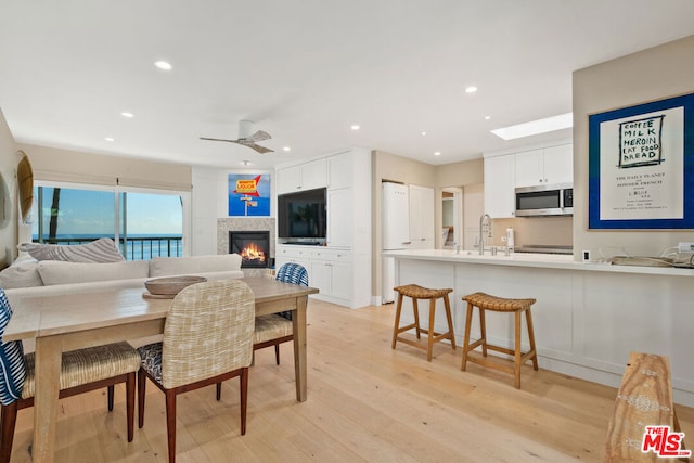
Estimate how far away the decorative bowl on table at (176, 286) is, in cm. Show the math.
Opposite edges: (144, 285), (206, 280)
Actual size ≈ 37.1 cm
Size in pixels = √((206 - 144)² + (285 - 280)²) = 62 px
Focal length ≈ 330 px
Distance from the camera = focal length × actual size / size in pixels = 330 × 37.1 / 62 = 197.5 cm
